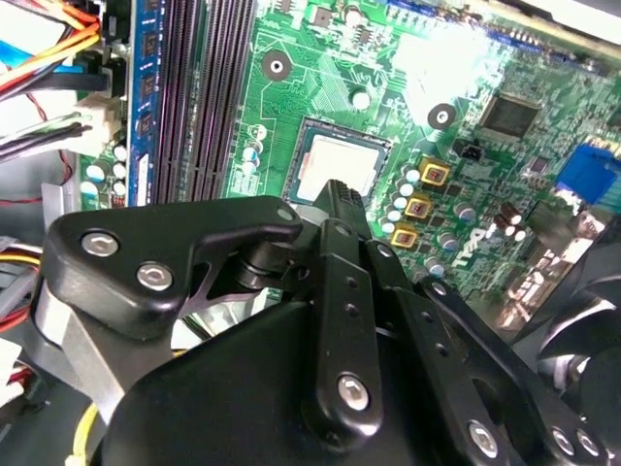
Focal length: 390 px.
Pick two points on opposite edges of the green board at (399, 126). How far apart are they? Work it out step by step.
Actual size ≈ 15.3 cm
Endpoints: (247, 73), (552, 180)
Apparent size = √((552 − 247)² + (180 − 73)²) = 323 px
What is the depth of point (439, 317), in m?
0.096
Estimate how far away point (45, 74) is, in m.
0.120
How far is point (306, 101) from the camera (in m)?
0.167
